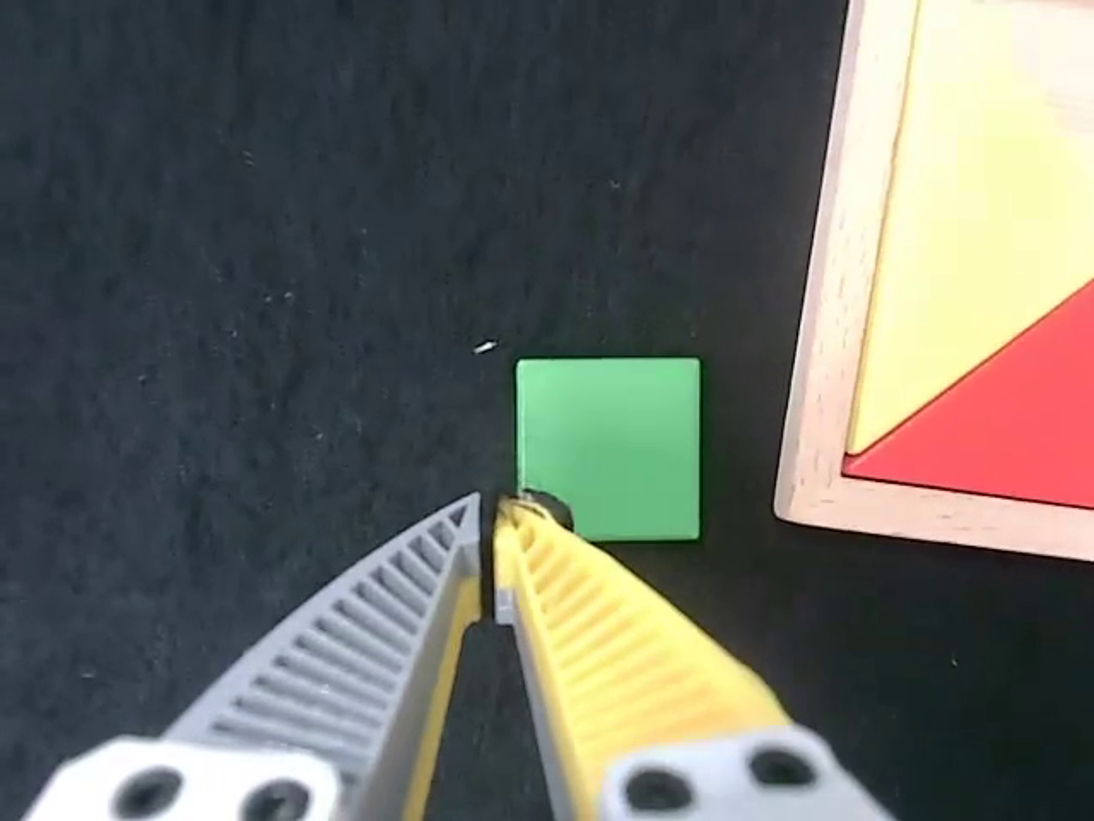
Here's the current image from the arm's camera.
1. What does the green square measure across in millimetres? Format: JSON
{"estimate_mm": 35}
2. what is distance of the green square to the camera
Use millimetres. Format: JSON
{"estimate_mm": 149}
